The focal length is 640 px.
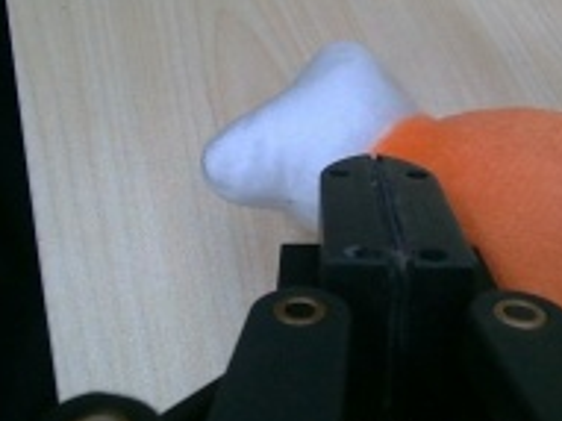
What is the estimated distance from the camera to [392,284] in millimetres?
77

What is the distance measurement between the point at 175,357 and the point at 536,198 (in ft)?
0.322

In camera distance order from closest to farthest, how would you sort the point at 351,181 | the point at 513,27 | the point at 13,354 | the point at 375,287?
the point at 375,287 < the point at 351,181 < the point at 513,27 < the point at 13,354

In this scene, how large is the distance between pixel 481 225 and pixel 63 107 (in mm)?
140

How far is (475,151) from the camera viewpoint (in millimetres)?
99

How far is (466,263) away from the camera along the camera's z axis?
0.077 metres

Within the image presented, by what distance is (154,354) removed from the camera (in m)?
0.159

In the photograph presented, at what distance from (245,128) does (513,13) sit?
3.87 inches

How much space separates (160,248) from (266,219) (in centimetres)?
2.8

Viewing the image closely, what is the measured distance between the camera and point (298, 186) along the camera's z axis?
0.121 meters

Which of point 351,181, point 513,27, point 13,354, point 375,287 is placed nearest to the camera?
point 375,287

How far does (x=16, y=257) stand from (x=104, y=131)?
0.091 metres

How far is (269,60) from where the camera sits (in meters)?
0.187

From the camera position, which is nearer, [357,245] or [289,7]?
[357,245]

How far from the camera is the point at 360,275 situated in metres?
0.077

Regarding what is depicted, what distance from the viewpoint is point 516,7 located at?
0.181 metres

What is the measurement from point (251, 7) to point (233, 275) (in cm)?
8.6

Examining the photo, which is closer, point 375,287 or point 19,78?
point 375,287

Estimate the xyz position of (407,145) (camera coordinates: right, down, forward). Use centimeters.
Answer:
(2.2, -1.2, 11.2)

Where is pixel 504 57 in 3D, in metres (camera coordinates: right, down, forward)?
(0.063, -0.043, 0.175)

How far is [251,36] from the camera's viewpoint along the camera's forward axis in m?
0.191

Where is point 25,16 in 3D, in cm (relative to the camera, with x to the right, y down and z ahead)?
(-8.3, -6.4, 20.8)

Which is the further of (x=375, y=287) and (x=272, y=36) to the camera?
(x=272, y=36)
